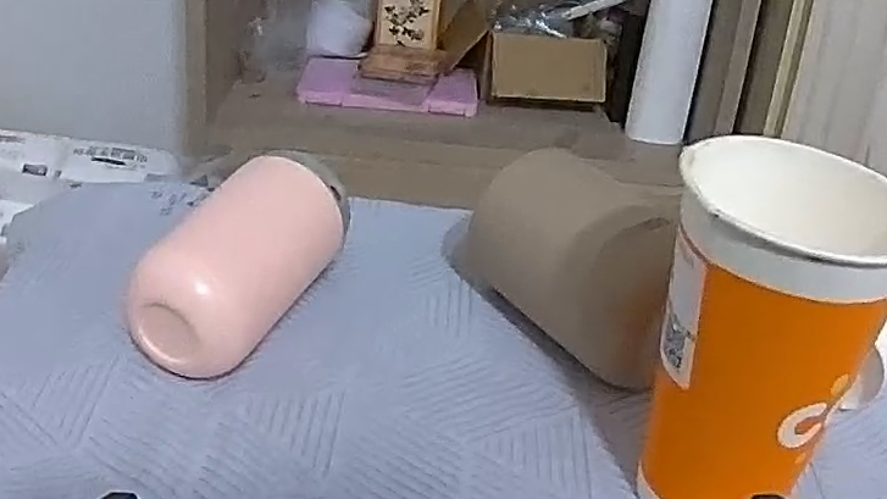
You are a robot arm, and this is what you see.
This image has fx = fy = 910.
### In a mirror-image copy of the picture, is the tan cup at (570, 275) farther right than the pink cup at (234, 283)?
no

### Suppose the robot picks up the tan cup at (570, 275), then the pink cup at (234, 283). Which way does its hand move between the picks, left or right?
left

